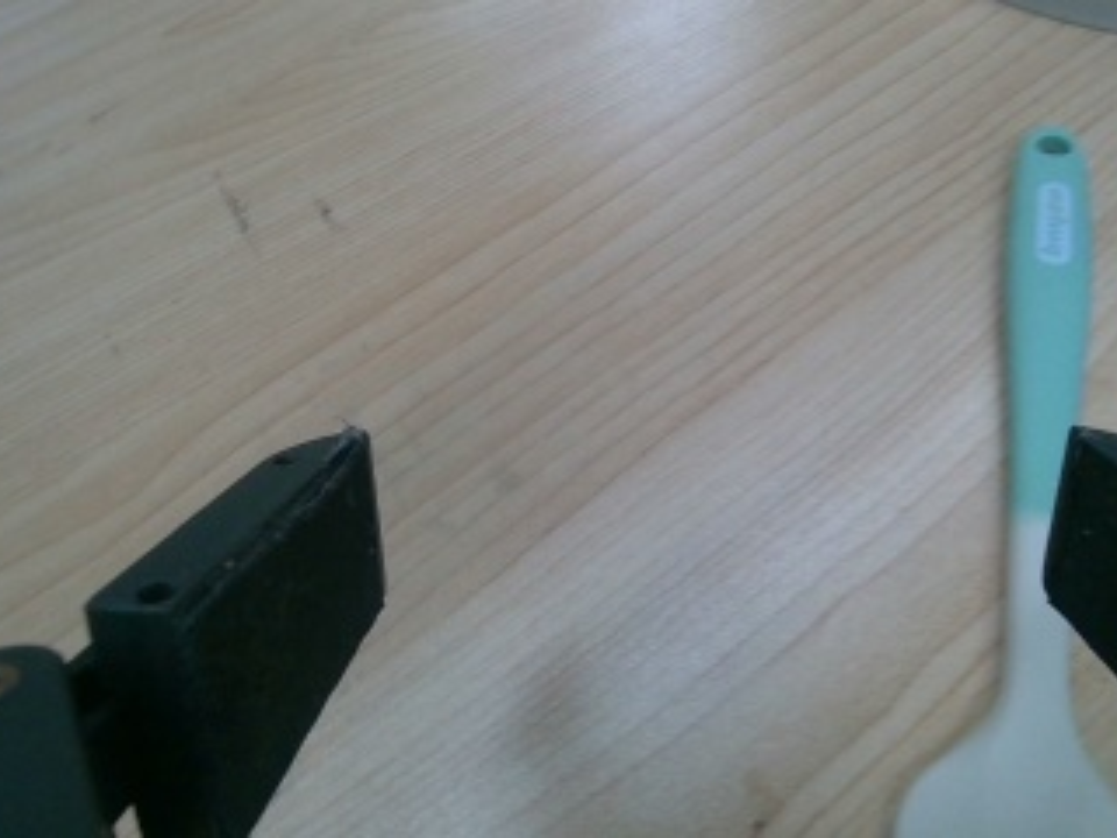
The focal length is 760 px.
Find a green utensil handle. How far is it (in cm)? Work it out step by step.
Pixel: (1048, 232)
Opposite edges: (1010, 321), (1087, 321)
Apparent size = 1087 - 1010 = 77 px
Real size: about 1.5 cm
Distance from the camera = focal length * real size / apparent size = 760 * 1.5 / 77 = 14.8 cm
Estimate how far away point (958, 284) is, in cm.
16.9
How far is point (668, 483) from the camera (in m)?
0.154
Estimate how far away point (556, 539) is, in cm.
15.0
